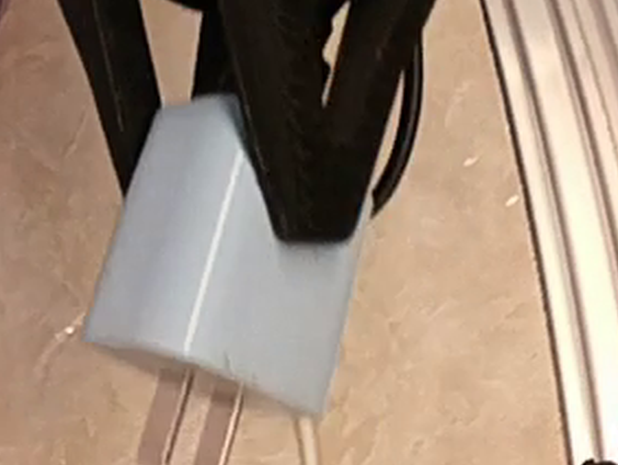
The distance from the camera to the spot at pixel <222, 347> is 11 cm.
The distance between the lens and the spot at pixel <384, 297> is 44 cm.
Relative to the camera, the spot at pixel <237, 461> sits at a depth of 42 cm.
The spot at pixel <97, 367> has a depth from the camera of 44 cm.
In the comparison between the spot at pixel <327, 141> and the spot at pixel <603, 51>, the closer to the camera is the spot at pixel <327, 141>.
From where the picture was taken, the spot at pixel <312, 31> is about 11 cm away.
